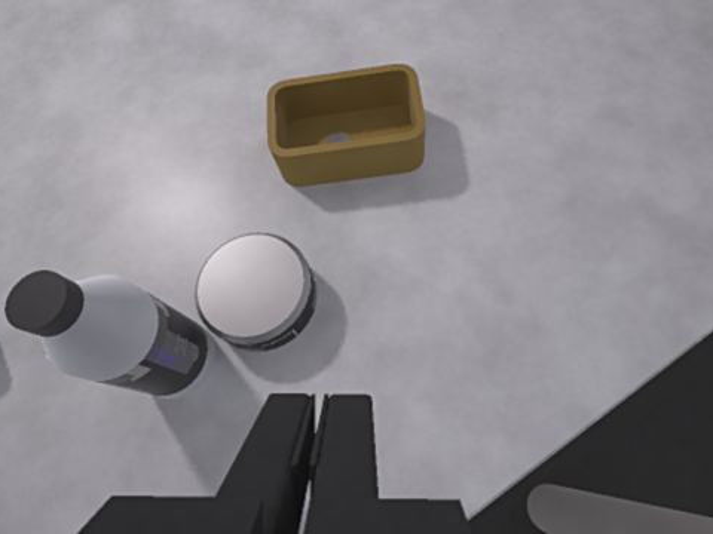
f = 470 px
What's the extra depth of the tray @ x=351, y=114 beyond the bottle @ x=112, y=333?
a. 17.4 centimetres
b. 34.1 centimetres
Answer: a
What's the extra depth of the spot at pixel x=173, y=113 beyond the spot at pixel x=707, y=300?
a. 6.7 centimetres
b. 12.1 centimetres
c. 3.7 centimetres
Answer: b
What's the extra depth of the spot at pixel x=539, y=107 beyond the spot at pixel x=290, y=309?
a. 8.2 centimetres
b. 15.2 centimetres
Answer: a
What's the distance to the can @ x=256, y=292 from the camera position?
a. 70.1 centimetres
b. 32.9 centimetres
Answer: b
